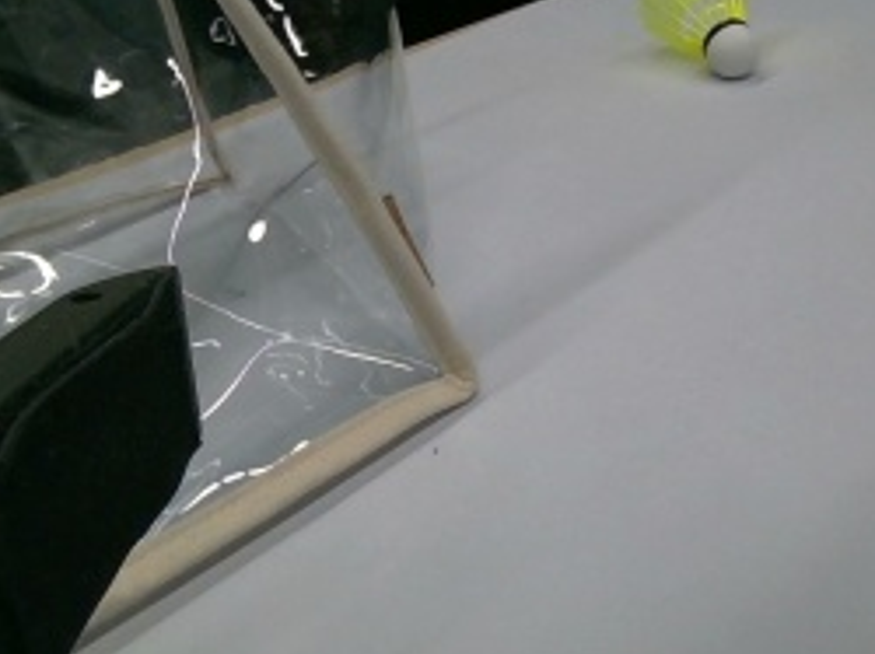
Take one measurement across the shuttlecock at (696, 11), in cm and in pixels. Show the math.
True span ≈ 6.0 cm
Edges: (642, 20), (746, 3)
Span in pixels = sqrt((746 - 642)^2 + (20 - 3)^2) = 105 px
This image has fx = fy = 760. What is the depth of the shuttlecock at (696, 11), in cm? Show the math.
Depth = focal length * true span / span in pixels = 760 * 6.0 / 105 = 43.4 cm
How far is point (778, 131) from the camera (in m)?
0.342
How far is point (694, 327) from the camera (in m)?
0.230
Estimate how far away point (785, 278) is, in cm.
24.4
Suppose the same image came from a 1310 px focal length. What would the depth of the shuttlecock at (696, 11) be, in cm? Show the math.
Depth = focal length * true span / span in pixels = 1310 * 6.0 / 105 = 74.9 cm
